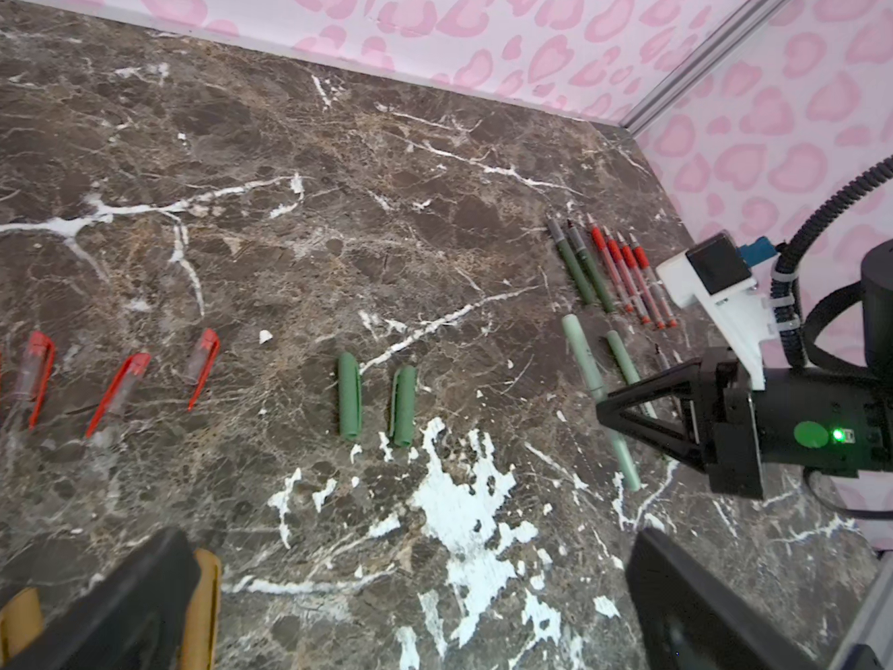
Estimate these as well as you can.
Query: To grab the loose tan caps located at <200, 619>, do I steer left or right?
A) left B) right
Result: A) left
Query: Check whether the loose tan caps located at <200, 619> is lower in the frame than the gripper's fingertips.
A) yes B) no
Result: A) yes
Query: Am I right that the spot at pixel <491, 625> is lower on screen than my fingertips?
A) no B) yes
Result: B) yes
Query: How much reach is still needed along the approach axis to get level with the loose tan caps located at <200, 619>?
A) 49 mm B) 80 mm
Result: B) 80 mm
